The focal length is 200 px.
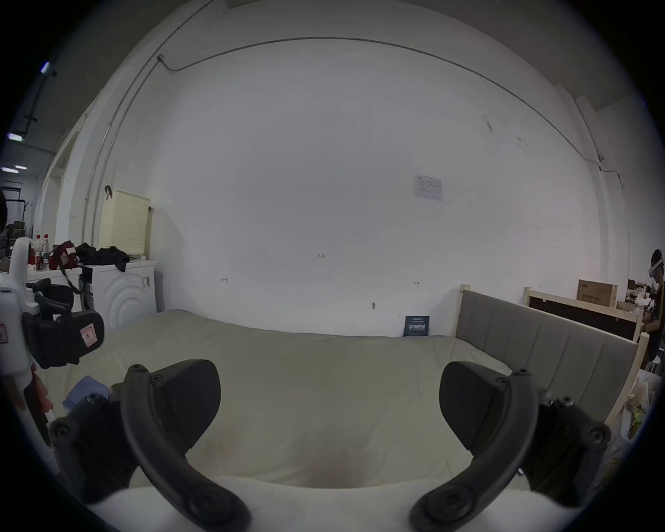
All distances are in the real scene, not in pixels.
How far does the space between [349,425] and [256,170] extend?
1384mm

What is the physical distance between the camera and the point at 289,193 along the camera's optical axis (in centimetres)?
114.0

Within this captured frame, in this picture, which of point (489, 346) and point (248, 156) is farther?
point (248, 156)

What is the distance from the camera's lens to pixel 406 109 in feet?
3.603

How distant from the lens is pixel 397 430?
1.310 feet

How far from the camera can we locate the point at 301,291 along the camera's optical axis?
1.163m

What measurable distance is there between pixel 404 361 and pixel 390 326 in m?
0.386

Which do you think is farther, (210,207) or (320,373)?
(210,207)

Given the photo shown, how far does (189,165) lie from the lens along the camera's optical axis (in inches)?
44.26

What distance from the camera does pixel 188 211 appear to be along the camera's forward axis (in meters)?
1.143

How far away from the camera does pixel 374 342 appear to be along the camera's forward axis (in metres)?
1.030

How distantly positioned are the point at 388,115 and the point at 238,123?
3.594 feet

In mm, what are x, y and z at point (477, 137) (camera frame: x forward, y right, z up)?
(1081, 1164, 1035)

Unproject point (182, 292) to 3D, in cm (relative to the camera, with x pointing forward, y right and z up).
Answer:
(116.9, -109.7, -19.0)

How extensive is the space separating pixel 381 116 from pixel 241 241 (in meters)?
1.282

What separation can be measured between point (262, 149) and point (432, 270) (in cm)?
136.9

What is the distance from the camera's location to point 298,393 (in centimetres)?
55.8

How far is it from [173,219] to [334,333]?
4.703 feet

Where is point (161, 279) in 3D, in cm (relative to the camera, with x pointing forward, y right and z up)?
(116.8, -134.9, -10.3)

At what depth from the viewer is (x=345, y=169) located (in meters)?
1.133

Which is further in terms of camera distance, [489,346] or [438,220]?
[438,220]
